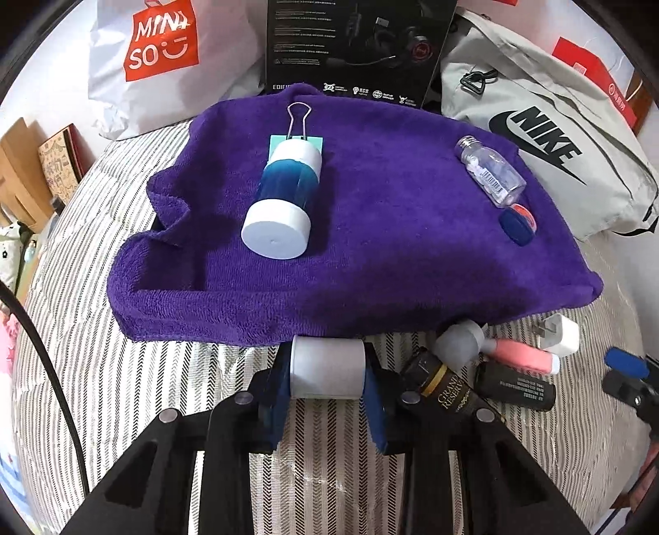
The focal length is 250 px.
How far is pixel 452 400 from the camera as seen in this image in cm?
10.9

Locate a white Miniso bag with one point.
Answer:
(161, 54)

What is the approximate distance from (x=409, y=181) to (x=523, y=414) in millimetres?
195

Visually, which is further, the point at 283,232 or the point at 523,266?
the point at 523,266

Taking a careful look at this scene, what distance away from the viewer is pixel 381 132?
20.8cm

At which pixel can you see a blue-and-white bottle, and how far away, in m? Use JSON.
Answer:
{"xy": [284, 202], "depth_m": 0.117}

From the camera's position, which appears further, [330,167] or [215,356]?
[330,167]

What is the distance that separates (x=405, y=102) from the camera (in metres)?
0.256

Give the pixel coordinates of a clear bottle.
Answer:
[490, 171]

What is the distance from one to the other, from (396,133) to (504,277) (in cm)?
16.6

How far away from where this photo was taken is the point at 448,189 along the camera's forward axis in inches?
7.39

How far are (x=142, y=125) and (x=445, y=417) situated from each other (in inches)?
14.47

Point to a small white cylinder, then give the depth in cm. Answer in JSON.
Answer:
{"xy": [328, 373], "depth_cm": 9.8}

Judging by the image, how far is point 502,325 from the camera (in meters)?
0.141

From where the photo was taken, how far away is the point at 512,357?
12.2 cm

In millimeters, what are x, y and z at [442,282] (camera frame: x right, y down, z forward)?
(72, -2, 145)

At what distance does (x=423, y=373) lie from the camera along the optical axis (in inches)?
4.55

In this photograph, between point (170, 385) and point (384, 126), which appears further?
point (384, 126)

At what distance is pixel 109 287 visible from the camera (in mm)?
96

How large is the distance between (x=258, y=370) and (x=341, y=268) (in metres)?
0.071

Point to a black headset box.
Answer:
(354,45)

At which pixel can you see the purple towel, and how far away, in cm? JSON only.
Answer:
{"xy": [391, 255], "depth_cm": 15.0}

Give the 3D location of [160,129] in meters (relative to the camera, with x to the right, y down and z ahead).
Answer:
(-0.200, -0.189, 0.213)
